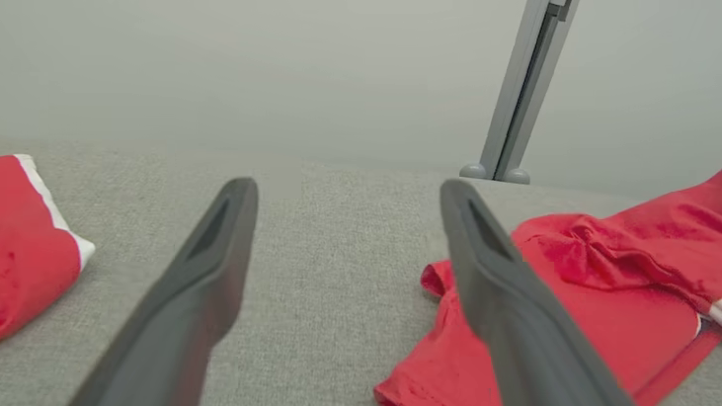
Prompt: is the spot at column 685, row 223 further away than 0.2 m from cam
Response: yes

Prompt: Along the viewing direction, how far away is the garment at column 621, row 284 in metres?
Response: 0.289

